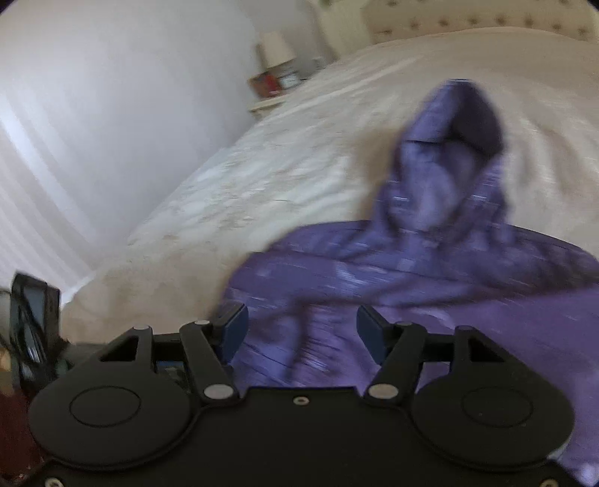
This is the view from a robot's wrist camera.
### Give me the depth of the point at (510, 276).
217 mm

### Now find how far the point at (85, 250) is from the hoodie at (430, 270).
1323 mm

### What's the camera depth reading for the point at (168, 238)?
538 mm

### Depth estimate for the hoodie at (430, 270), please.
271 mm

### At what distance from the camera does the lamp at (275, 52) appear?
1381 mm

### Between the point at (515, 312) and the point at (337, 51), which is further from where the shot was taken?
the point at (337, 51)

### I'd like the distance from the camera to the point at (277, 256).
370 mm

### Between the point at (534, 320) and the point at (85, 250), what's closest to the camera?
the point at (534, 320)

